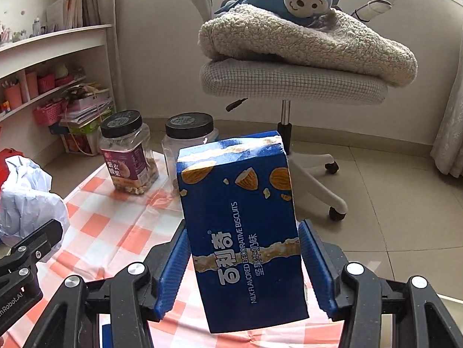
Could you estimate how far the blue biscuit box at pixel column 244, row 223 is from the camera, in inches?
It's about 4.2in away.
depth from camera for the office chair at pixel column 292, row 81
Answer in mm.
That's 434mm.
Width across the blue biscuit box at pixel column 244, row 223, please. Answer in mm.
Probably around 53mm.
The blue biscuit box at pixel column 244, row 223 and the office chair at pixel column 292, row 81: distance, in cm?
I get 39.4cm.
